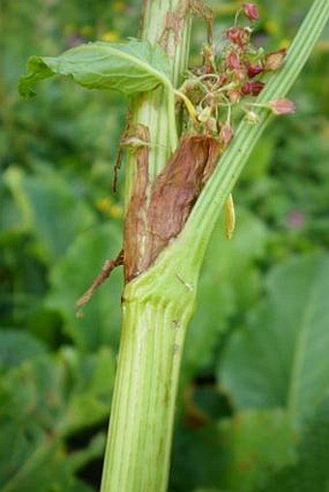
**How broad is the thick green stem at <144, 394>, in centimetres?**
Roughly 1.4 cm.

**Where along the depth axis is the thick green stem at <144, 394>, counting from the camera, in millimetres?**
Roughly 376 mm.

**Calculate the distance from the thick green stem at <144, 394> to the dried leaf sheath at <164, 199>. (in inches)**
Roughly 1.9 in.

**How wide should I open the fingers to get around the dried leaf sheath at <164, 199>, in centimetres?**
Roughly 1.5 cm.

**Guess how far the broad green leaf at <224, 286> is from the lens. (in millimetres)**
Roughly 844 mm.

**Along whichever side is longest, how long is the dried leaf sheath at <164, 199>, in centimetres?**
Roughly 4.1 cm.

